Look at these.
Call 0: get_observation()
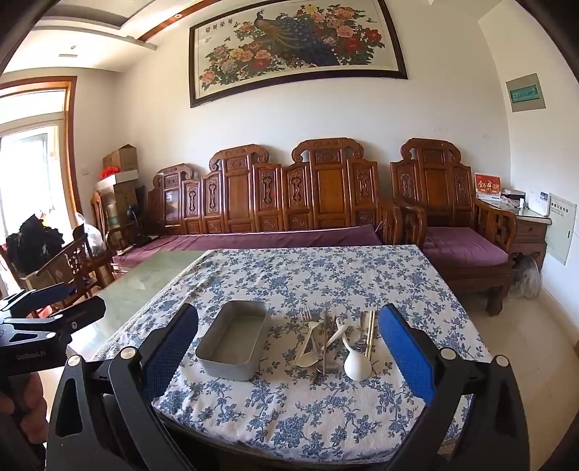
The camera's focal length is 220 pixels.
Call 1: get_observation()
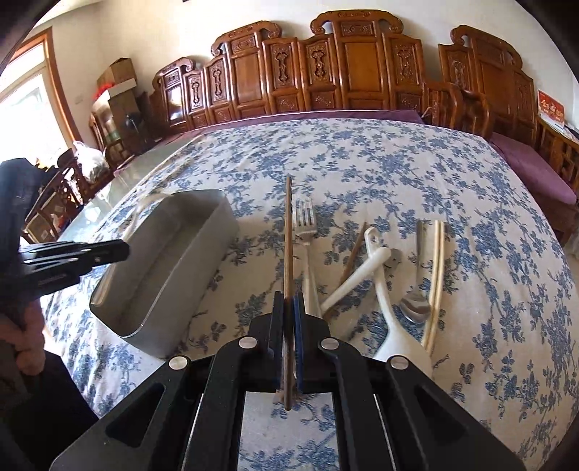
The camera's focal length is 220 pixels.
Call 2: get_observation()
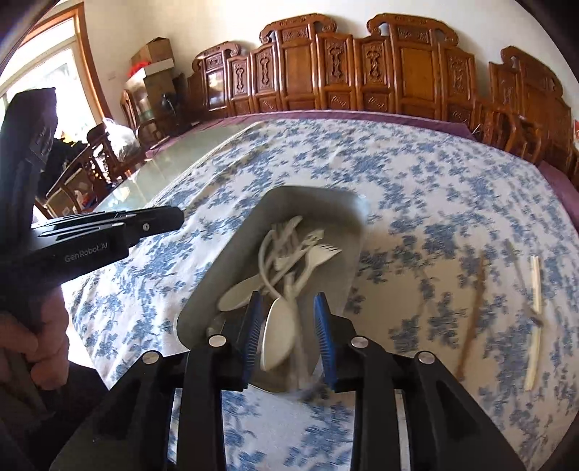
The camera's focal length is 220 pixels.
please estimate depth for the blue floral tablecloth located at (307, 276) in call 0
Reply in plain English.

Estimated at 0.75 m.

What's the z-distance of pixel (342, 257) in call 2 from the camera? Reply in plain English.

Approximately 0.24 m.

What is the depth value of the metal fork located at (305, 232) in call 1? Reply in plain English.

About 0.27 m from the camera.

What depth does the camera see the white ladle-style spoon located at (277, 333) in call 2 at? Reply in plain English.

I'd estimate 0.17 m.

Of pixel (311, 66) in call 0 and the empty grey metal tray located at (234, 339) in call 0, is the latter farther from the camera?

no

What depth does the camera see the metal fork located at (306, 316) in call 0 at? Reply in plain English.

Estimated at 0.56 m.

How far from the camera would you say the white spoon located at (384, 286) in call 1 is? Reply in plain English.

It's 0.19 m away.

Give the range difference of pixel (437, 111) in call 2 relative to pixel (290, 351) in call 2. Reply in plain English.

Something like 0.67 m.

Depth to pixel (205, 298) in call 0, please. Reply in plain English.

Roughly 0.68 m from the viewpoint.

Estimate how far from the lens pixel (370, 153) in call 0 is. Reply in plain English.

It's about 1.47 m away.

